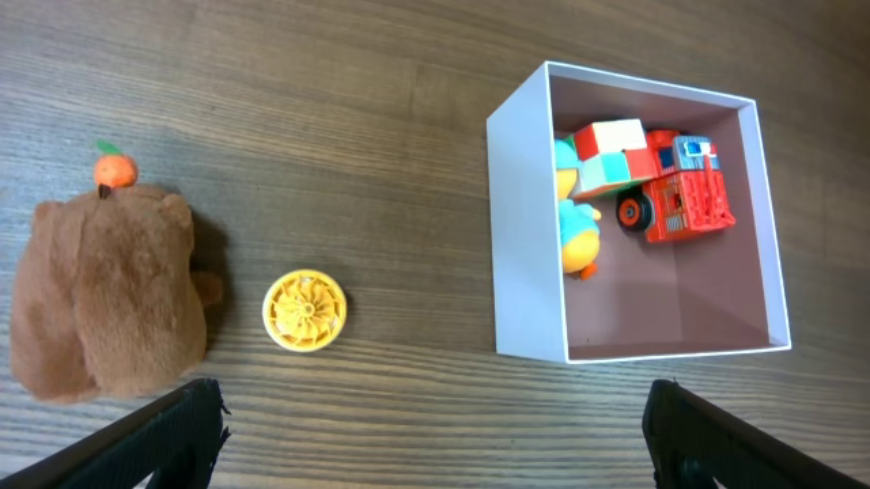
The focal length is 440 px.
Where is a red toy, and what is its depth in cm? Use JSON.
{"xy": [674, 208], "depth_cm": 34.1}
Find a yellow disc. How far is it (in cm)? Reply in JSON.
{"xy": [306, 303], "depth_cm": 27.4}
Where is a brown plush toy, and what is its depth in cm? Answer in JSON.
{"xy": [110, 299], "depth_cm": 19.5}
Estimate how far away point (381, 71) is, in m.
0.345
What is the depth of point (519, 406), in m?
0.336
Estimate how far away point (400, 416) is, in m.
0.307
